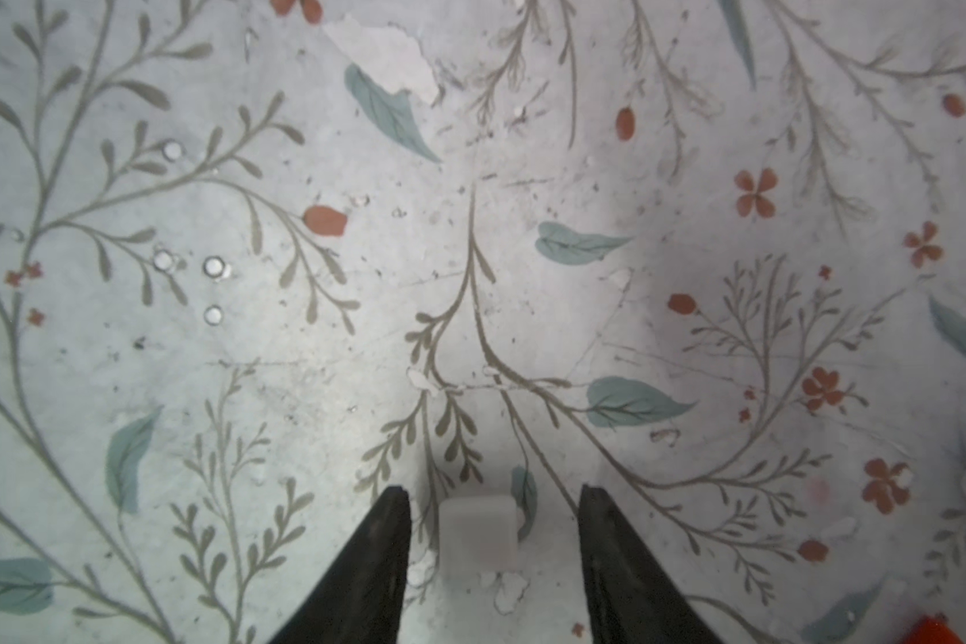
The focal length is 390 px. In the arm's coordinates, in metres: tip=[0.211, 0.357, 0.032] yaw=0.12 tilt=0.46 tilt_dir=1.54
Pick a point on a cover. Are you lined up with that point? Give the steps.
Cover: pixel (480, 531)
Going straight down, the gripper lands at: (492, 484)
Error right in the image ≈ -0.004 m
Error up in the image ≈ -0.013 m
Image right, in the arm's axes = (cos(yaw), sin(yaw)) = (cos(0.12), sin(0.12)) = (0.993, 0.120)
Image up, in the arm's axes = (-sin(yaw), cos(yaw)) = (-0.120, 0.993)
Move = error right × image right + error up × image up = -0.004 × (0.993, 0.120) + (-0.013) × (-0.120, 0.993) = (-0.002, -0.013) m
New position = tip + move = (0.211, 0.357) + (-0.002, -0.013) = (0.209, 0.344) m
Distance to move = √((-0.002)² + (-0.013)²) = 0.013 m
Lined up (within 0.02 m)? 0.013 < 0.02, so yes
